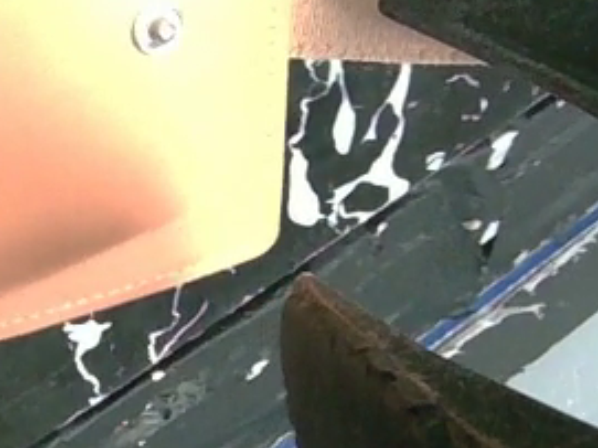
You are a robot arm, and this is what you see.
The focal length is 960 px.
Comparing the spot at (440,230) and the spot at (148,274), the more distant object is the spot at (440,230).
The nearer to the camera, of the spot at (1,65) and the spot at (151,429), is the spot at (1,65).
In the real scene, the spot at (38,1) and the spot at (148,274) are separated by 0.058 metres, point to point.
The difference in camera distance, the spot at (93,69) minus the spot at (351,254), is -0.126 metres.
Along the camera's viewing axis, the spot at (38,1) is 0.134 metres out.
